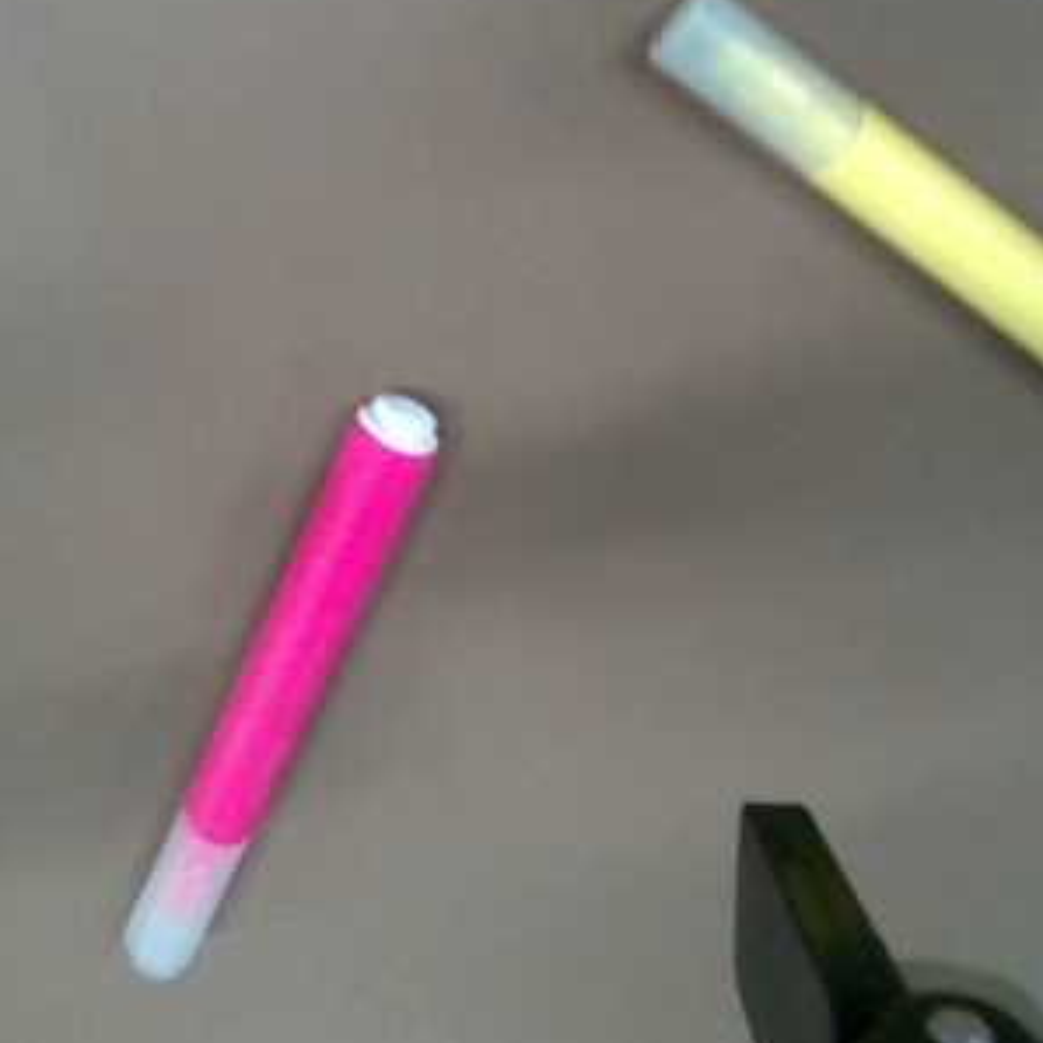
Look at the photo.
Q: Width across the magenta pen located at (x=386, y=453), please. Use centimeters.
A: 1.6 centimeters
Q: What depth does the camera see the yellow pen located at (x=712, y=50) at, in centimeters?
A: 22.7 centimeters
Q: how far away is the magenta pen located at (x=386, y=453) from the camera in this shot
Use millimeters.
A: 246 millimeters
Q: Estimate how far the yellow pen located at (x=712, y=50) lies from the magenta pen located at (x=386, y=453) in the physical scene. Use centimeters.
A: 9.1 centimeters
